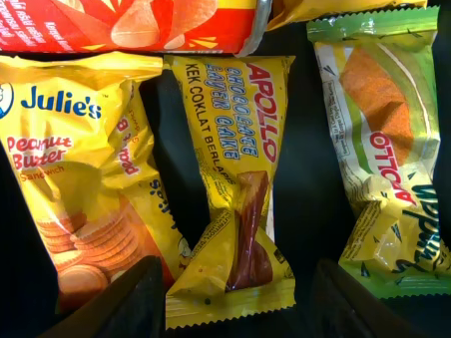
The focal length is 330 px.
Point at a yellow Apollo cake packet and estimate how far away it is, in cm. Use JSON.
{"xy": [234, 283], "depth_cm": 10.8}
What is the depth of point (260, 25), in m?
0.091
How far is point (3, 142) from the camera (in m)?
0.095
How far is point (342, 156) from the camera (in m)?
0.143
